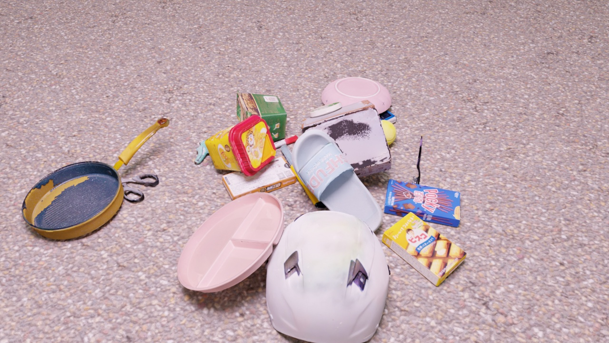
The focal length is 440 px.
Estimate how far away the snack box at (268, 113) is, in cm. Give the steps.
Opposite edges: (236, 115), (286, 115)
Real size ≈ 12.4 cm
Apparent size = 286 - 236 = 50 px
Distance from the camera = focal length · real size / apparent size = 440 · 12.4 / 50 = 109.1 cm
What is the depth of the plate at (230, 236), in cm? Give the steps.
Opposite edges: (183, 286), (279, 200)
Real size ≈ 23.8 cm
Apparent size = √((279 - 183)² + (286 - 200)²) = 129 px
Distance from the camera = focal length · real size / apparent size = 440 · 23.8 / 129 = 81.2 cm
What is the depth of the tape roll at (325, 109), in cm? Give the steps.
Opposite edges: (308, 114), (341, 105)
Real size ≈ 8.6 cm
Apparent size = √((341 - 308)² + (114 - 105)²) = 34 px
Distance from the camera = focal length · real size / apparent size = 440 · 8.6 / 34 = 111.3 cm
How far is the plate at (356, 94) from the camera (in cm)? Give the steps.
Opposite edges: (322, 91), (391, 103)
Real size ≈ 19.1 cm
Apparent size = √((391 - 322)² + (103 - 91)²) = 70 px
Distance from the camera = focal length · real size / apparent size = 440 · 19.1 / 70 = 120.1 cm
